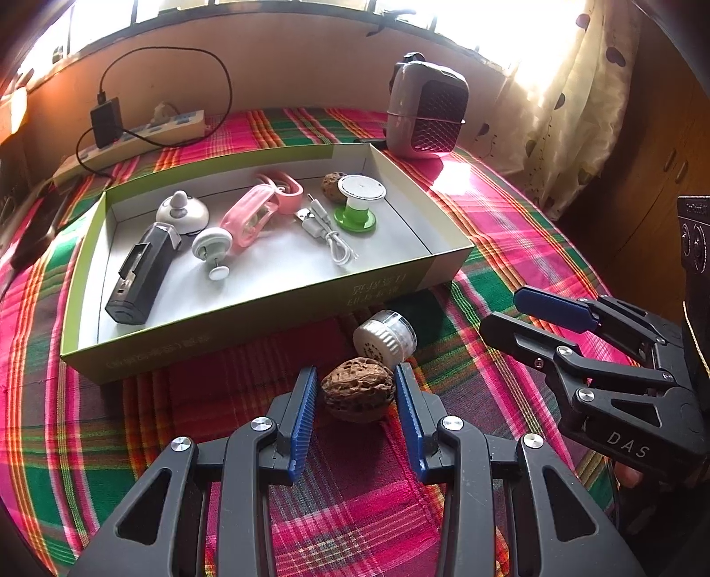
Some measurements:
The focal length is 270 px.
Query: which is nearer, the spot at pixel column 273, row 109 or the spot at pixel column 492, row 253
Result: Closer: the spot at pixel column 492, row 253
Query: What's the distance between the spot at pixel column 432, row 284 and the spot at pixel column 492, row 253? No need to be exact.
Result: Approximately 9 centimeters.
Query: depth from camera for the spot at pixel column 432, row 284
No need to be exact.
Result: Maybe 18 centimeters.
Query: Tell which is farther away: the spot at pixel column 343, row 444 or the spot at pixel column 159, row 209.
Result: That's the spot at pixel column 159, row 209.
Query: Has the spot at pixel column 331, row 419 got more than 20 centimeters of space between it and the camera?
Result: nope
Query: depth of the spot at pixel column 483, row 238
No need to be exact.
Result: The spot at pixel column 483, row 238 sits about 23 centimeters away.
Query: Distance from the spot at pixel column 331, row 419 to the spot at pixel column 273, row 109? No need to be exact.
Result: Roughly 49 centimeters in a straight line.
